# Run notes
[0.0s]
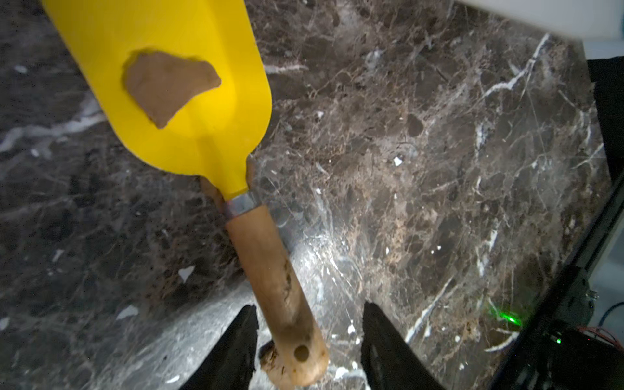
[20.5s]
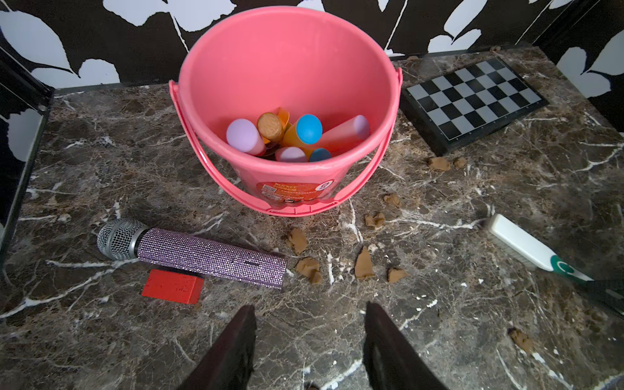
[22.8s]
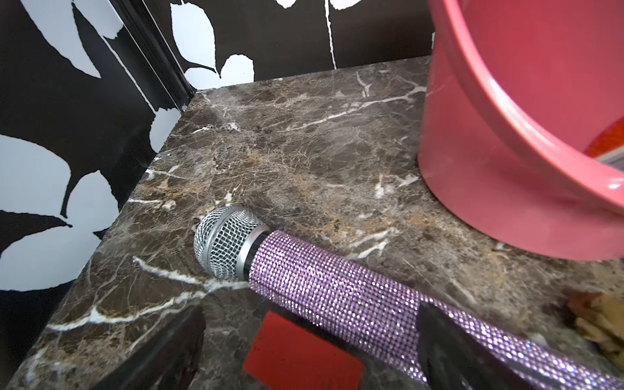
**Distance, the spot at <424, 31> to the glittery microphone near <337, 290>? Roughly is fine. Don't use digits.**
forty centimetres

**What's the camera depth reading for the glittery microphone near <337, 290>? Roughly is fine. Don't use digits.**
twelve centimetres

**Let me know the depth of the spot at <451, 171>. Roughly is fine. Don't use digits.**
fifteen centimetres

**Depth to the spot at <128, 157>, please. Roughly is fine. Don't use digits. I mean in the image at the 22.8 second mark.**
thirty-two centimetres

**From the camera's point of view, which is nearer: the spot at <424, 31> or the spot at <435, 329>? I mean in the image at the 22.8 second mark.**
the spot at <435, 329>

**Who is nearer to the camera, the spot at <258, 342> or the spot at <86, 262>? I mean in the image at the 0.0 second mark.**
the spot at <86, 262>

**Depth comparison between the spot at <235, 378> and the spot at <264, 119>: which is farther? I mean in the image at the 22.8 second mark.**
the spot at <264, 119>

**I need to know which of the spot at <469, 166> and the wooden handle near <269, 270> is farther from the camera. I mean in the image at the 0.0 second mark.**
the spot at <469, 166>

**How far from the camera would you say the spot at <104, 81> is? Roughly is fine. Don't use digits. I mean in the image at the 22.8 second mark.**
thirty centimetres

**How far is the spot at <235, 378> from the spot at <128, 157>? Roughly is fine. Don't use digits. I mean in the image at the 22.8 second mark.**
thirty-three centimetres

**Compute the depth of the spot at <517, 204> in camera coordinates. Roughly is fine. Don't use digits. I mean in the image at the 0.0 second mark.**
twenty-two centimetres

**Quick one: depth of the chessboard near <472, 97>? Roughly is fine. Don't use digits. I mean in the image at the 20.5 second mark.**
forty-three centimetres

